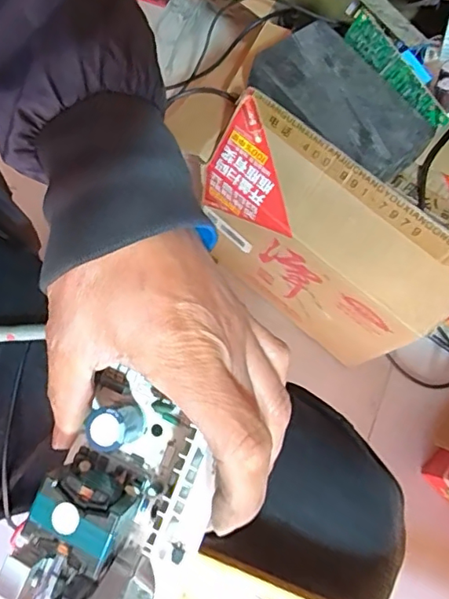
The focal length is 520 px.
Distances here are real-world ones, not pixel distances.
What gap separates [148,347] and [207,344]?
0.92 inches

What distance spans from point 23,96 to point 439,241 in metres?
0.428

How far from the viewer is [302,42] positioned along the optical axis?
1.902 feet

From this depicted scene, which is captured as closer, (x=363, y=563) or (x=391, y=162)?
(x=363, y=563)

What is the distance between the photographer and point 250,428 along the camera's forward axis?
0.207 m

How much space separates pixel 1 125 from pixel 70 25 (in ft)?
0.196

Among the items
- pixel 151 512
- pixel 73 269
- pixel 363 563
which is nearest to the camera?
pixel 73 269

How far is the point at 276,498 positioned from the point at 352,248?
328 millimetres

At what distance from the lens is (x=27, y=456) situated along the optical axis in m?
0.344

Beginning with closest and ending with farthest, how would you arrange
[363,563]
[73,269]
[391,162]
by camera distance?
[73,269] < [363,563] < [391,162]

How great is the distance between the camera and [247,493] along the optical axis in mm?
210

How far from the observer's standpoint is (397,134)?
55.5cm

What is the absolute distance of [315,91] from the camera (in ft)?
1.854

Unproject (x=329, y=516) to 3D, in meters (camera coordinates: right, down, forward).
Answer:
(0.057, 0.120, 0.325)

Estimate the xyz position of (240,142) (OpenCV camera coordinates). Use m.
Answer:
(0.018, -0.183, 0.595)

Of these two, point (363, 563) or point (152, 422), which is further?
point (363, 563)

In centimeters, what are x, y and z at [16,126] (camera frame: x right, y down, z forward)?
(-9.6, -8.0, 22.6)

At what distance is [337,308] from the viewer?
0.697 m

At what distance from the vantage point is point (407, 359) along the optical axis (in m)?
0.889

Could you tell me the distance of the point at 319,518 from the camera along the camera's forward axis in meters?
0.324

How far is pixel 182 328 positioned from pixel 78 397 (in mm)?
63

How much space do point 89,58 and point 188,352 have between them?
13.5cm

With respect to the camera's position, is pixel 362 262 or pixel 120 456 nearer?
pixel 120 456
